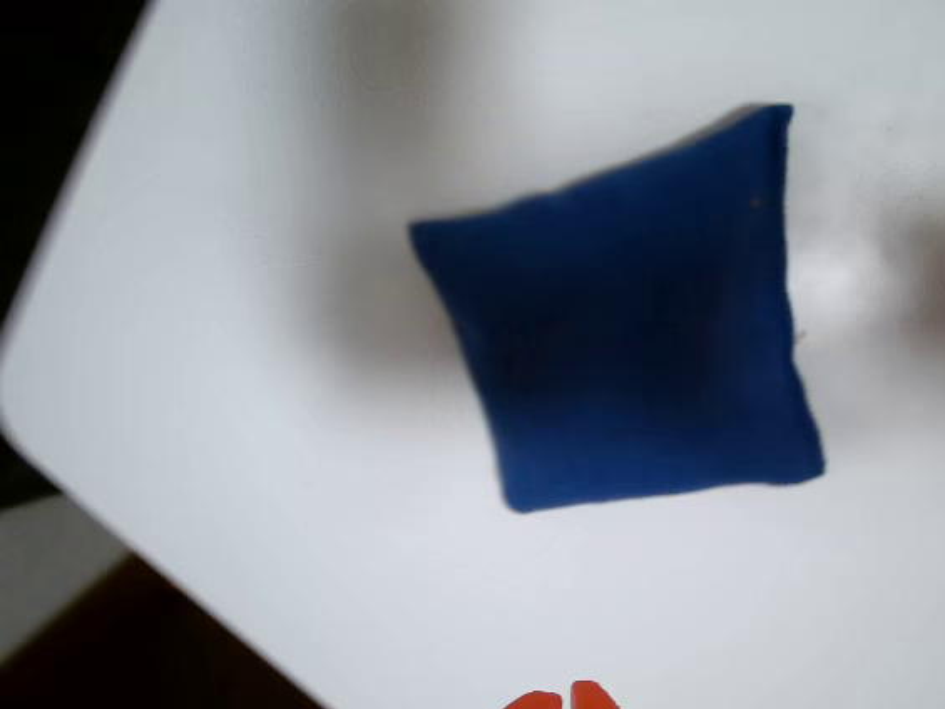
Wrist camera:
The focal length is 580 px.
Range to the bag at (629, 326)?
20.2 centimeters

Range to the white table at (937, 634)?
22.7 centimeters

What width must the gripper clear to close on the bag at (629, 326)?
11.2 centimeters

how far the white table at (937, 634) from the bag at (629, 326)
17.3 centimeters

